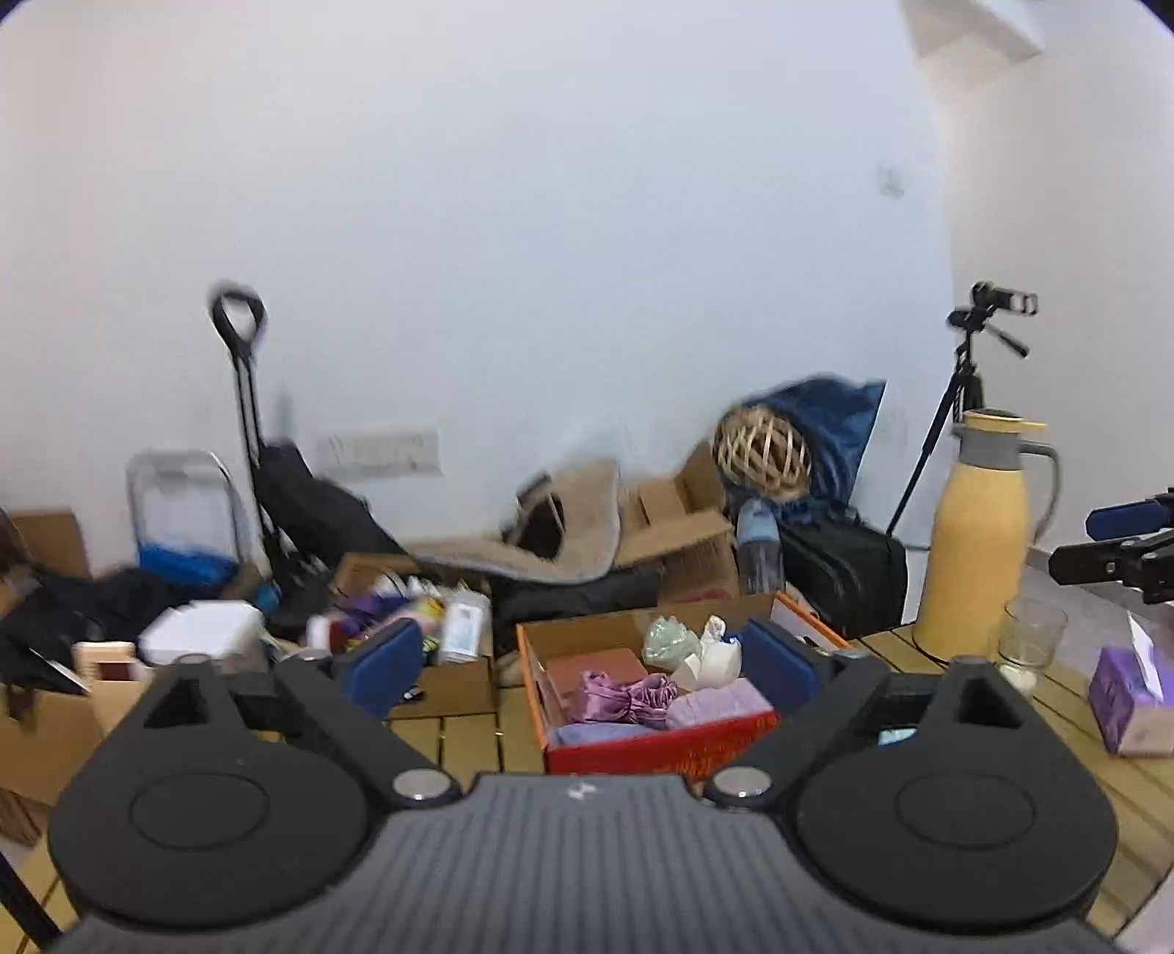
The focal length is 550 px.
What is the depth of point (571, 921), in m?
0.039
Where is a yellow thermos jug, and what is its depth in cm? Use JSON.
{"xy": [984, 536], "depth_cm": 51.7}
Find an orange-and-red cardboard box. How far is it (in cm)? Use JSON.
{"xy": [660, 745], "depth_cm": 40.7}
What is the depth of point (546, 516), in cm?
92.2
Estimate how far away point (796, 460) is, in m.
1.035
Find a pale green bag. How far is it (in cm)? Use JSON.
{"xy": [667, 641], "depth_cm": 59.1}
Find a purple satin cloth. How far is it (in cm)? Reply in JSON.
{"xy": [630, 693], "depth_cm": 51.9}
